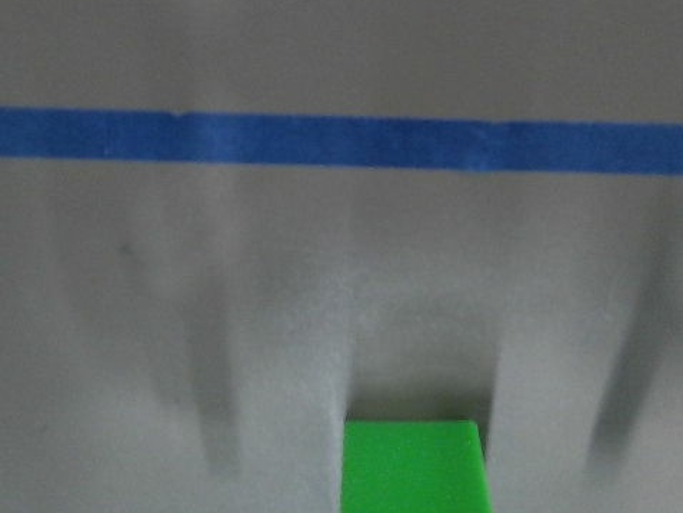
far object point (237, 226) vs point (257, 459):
Point (257, 459).
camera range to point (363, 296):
0.142 meters.
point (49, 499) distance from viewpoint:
0.181 meters.
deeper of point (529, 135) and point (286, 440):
Point (286, 440).
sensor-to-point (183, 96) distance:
0.119 meters.
